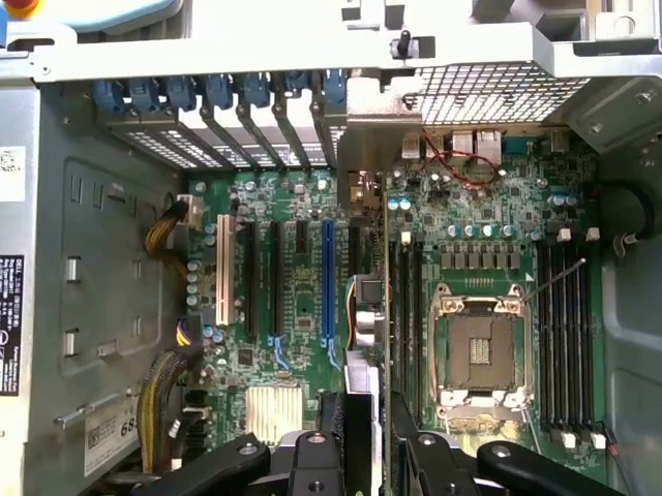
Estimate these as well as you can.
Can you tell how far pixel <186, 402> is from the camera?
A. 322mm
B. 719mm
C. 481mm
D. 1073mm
A.
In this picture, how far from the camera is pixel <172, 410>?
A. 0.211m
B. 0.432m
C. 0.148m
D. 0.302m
D.
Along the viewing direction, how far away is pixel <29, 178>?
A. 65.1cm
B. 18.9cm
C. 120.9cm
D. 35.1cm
B.
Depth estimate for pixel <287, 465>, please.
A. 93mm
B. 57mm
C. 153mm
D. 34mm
A.
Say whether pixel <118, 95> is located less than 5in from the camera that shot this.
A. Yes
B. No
B.
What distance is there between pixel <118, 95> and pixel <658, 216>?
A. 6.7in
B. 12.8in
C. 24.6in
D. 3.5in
B.
